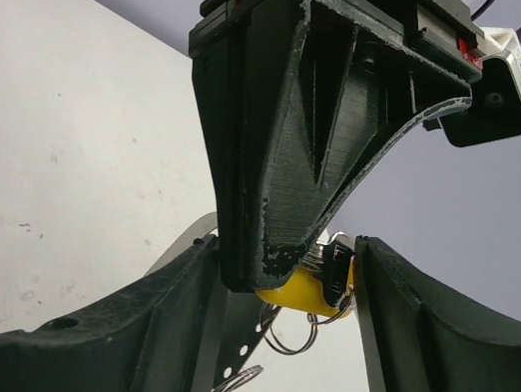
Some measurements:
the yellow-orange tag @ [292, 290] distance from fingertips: 2.4 cm
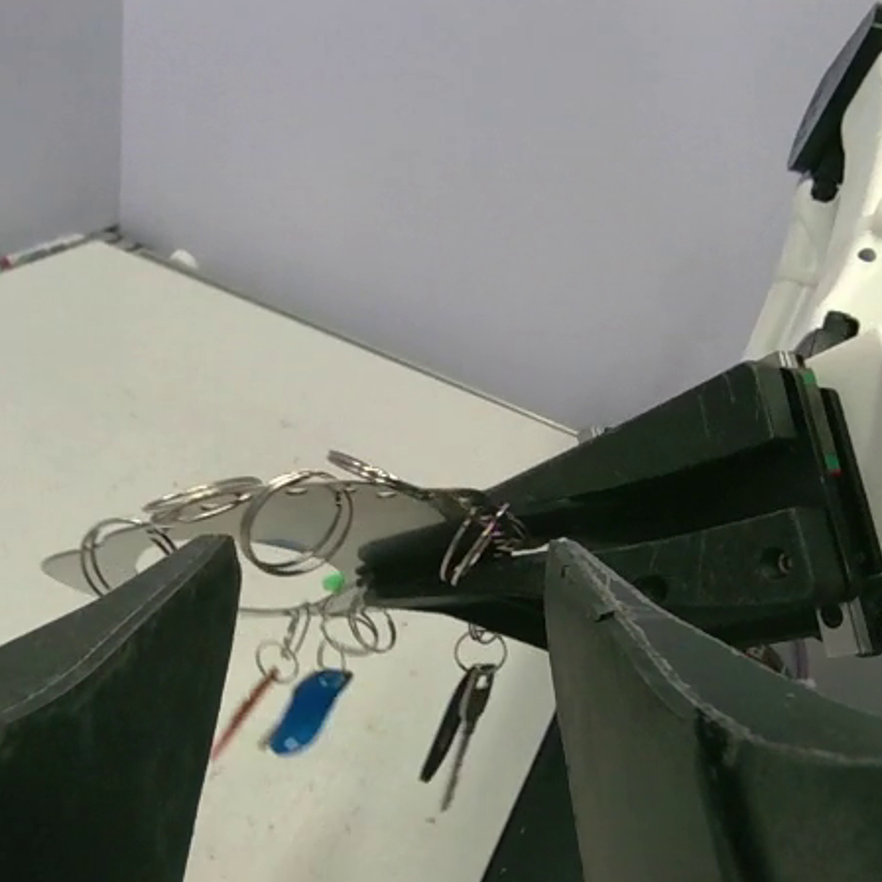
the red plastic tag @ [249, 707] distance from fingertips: 40.9 cm
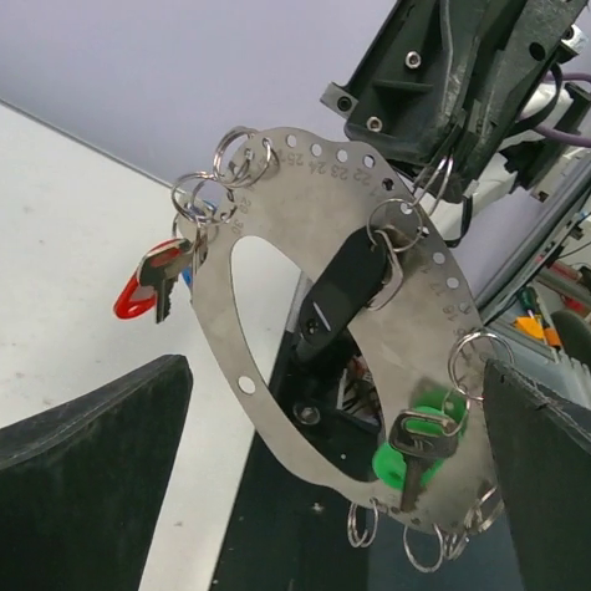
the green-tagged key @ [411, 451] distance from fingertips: 6.7 cm
